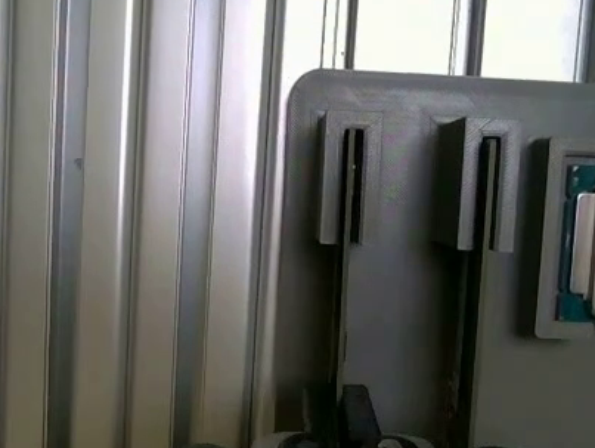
Input: How do the ram at (x=344, y=303) and the point at (x=191, y=379) compare, which is closer to the camera?
Output: The ram at (x=344, y=303).
Input: quick q: the matte grey plastic holder at (x=408, y=317) under 8.5cm from the cam? (yes/no)
Output: No.
Input: For this image, determine the depth of the point at (x=183, y=306).
Output: Roughly 18.2cm.
Input: Are the camera and the point at (x=520, y=268) separated by more than 40cm? (yes/no)
Output: No.
Input: Estimate the distance from the camera to the point at (x=105, y=61).
Output: Roughly 17.6cm.
